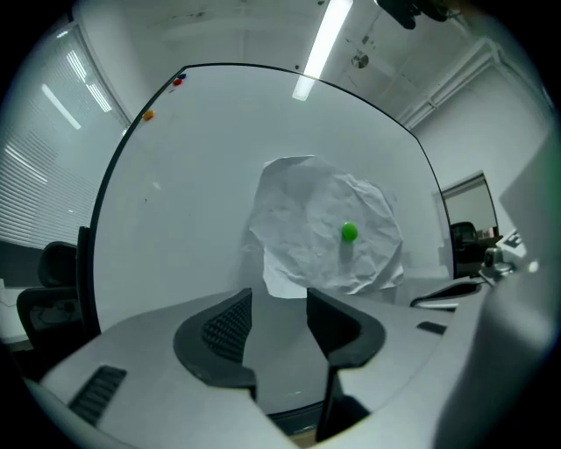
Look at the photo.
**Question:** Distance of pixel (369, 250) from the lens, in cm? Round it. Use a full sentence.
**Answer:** The range from the camera to pixel (369, 250) is 20 cm.

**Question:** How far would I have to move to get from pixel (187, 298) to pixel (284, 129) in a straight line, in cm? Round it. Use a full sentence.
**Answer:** The Euclidean distance from pixel (187, 298) to pixel (284, 129) measures 31 cm.

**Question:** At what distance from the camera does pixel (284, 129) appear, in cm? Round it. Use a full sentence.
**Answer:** From where the picture was taken, pixel (284, 129) is about 22 cm away.

